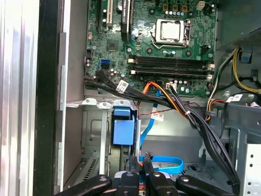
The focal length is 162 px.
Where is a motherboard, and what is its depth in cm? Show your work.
Pixel: (163, 41)
Opposite edges: (86, 43), (214, 49)
Size in pixels = sqrt((214 - 86)^2 + (49 - 43)^2) = 128 px
Physical size: about 24.4 cm
Distance = focal length * physical size / size in pixels = 162 * 24.4 / 128 = 30.9 cm
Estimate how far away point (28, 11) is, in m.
0.319
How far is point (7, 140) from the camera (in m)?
0.328
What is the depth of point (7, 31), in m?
0.320
